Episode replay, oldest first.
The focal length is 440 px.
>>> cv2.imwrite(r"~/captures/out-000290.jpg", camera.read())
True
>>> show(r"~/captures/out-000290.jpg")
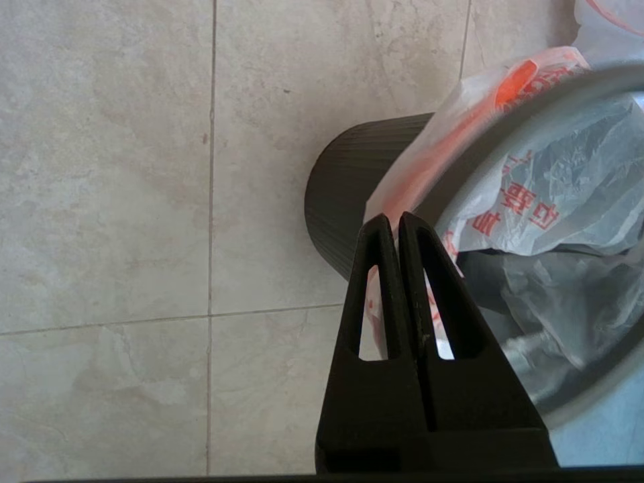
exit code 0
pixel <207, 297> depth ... 50.7 cm
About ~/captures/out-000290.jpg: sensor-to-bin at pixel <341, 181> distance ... 43.2 cm
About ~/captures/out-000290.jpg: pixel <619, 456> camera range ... 93.9 cm
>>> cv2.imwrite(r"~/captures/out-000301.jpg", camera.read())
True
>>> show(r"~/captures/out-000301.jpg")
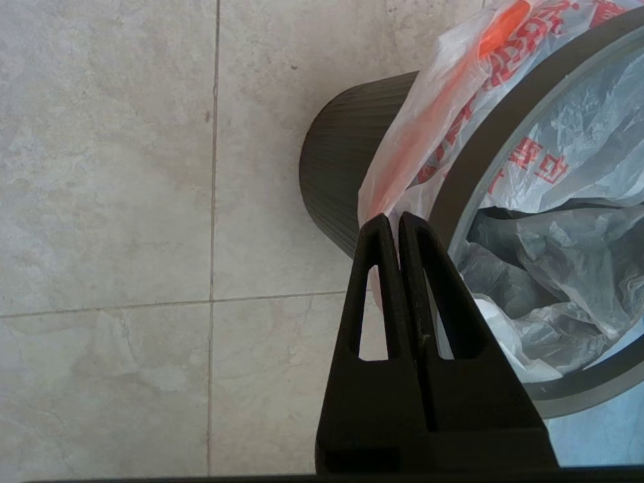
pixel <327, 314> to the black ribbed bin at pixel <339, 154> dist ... 23.5 cm
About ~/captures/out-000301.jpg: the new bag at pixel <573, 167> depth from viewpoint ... 29.8 cm
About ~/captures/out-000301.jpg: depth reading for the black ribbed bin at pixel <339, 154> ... 38.9 cm
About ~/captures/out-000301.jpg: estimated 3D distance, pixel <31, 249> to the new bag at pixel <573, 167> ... 46.6 cm
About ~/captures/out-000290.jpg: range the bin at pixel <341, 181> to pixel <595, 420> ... 85.1 cm
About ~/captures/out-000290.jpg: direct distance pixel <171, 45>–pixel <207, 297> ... 26.5 cm
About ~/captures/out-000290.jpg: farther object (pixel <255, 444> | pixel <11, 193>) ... Pixel <255, 444>
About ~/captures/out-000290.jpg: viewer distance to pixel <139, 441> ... 51.4 cm
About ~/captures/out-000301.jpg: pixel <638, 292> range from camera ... 31.5 cm
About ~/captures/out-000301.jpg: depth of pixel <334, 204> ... 39.6 cm
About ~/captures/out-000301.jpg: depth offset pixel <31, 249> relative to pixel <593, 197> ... 11.5 cm
